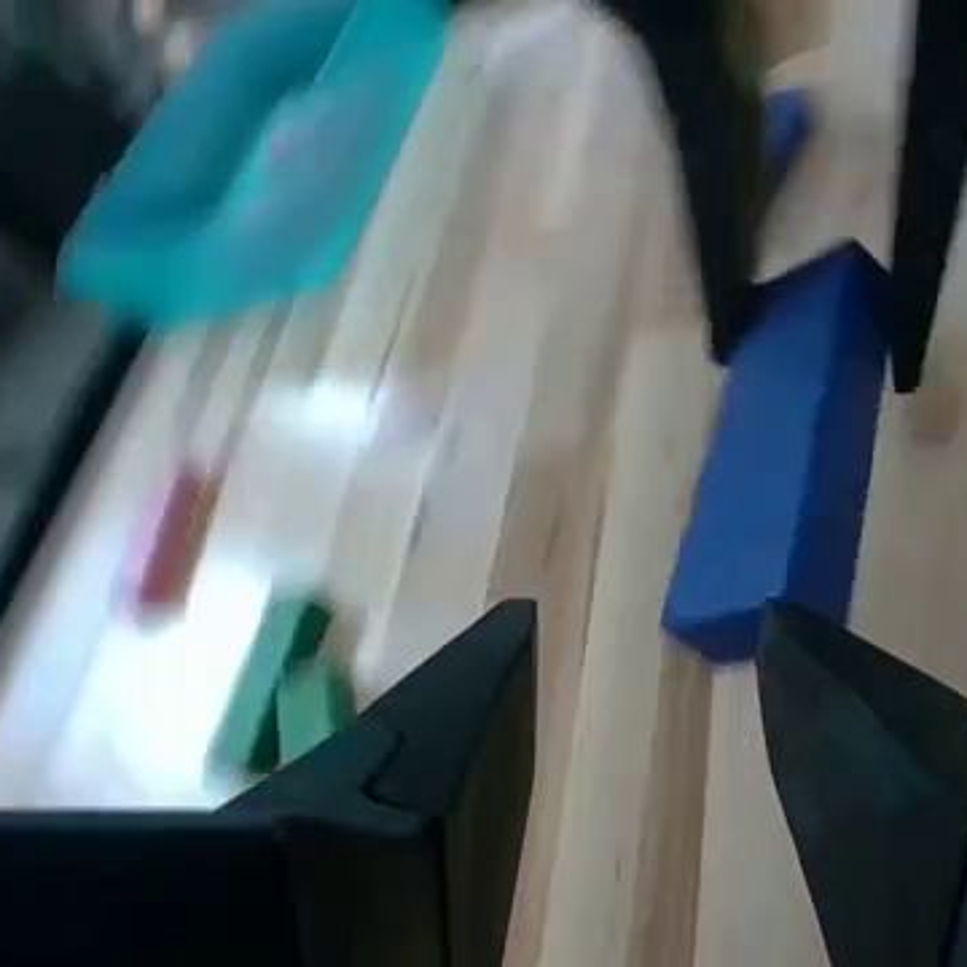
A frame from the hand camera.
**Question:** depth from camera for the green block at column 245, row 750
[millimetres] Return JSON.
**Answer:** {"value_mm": 308}

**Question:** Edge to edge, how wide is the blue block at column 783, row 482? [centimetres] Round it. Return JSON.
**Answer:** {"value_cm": 3}

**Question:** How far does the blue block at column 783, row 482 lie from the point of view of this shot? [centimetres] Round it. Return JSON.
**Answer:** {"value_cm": 13}

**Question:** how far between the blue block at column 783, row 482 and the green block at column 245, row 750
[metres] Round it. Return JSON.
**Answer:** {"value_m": 0.25}

